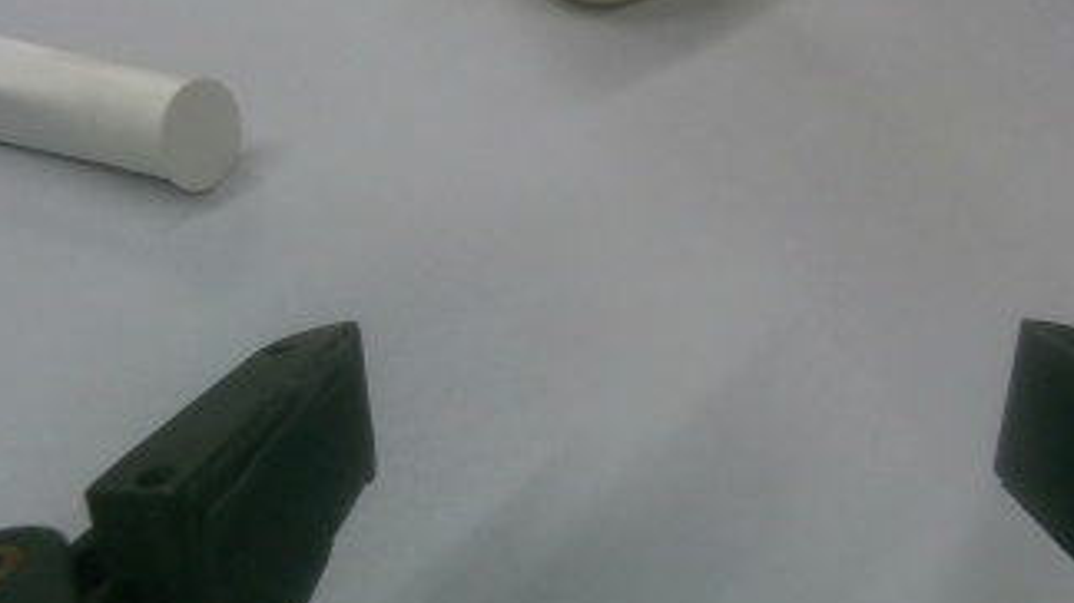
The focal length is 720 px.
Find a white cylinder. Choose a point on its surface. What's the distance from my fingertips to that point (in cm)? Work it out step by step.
Where the fingertips would meet: pixel (679, 349), depth: about 11.2 cm
White cylinder: pixel (71, 101), depth: about 16.0 cm
Forward = object depth - fingertip depth = 16.0 - 11.2 = 4.8 cm
Right of the fingertips: about -13.2 cm
Down from the fingertips: about -5.3 cm
Straight-line distance = sqrt(forward^2 + right^2 + down^2) = sqrt(4.8^2 + (-13.2)^2 + (-5.3)^2) = 15.0 cm
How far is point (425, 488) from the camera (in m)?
0.132
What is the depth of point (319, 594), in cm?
11.9
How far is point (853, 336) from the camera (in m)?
0.166
